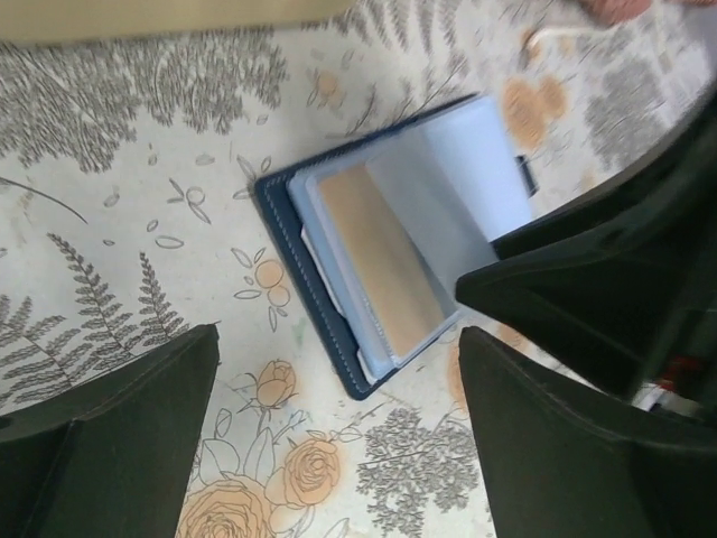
> For the beige dish located at <21, 21> to end up at the tan card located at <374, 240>, does it shift right or left?
right
> What vertical direction in the picture is the tan card from the beige dish located at <21, 21>, up or down?
down
> hey, quick one: if someone slid the beige dish located at <21, 21> over to the tan card, would it be getting closer to the camera or farther from it?
farther
